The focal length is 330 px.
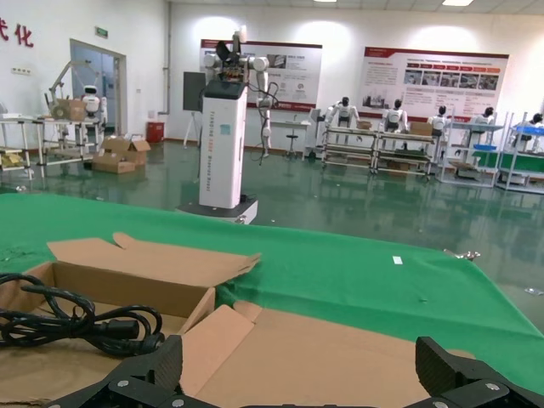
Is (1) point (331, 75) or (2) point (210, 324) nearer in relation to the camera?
(2) point (210, 324)

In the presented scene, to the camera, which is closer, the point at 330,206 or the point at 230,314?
the point at 230,314

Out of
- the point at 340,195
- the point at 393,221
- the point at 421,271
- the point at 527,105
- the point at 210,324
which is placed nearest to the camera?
the point at 210,324

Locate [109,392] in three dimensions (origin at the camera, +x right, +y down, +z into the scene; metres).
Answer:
(-0.053, 0.060, 0.105)

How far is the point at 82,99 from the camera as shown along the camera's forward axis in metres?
4.645

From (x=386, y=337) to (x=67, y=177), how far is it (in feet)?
15.404

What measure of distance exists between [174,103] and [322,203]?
14.711 feet

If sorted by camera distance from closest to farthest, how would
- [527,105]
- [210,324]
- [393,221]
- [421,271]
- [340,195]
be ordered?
[210,324]
[421,271]
[393,221]
[340,195]
[527,105]

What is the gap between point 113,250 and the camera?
604 mm

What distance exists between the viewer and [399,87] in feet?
20.031

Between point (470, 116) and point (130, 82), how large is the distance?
6.310 m

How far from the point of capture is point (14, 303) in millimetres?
420

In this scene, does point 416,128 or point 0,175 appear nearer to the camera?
point 0,175

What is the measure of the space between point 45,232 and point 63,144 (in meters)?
4.842

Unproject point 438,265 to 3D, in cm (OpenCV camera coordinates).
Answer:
(33.8, 12.3, 68.1)

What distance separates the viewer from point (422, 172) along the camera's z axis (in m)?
5.820

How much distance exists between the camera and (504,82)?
5776 mm

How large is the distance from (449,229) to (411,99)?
11.713 ft

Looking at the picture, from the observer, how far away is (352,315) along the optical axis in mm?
494

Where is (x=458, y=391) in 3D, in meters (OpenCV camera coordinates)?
(0.058, 0.058, 0.103)

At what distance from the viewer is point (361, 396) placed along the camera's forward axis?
1.106ft

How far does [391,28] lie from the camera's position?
233.57 inches

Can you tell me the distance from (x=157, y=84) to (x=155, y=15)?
1290 mm
